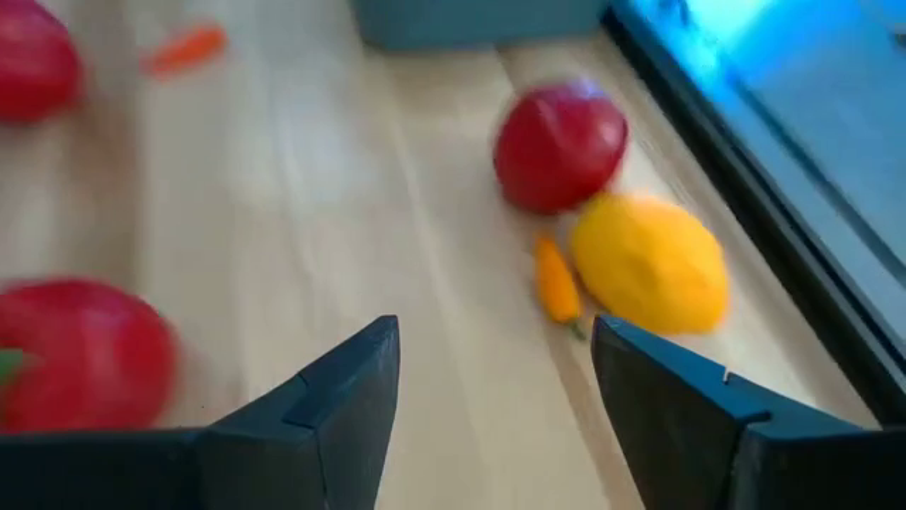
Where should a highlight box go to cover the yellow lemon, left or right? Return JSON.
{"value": "right"}
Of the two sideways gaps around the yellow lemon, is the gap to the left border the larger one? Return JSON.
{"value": "yes"}
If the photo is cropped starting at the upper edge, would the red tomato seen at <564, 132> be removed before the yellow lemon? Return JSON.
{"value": "yes"}
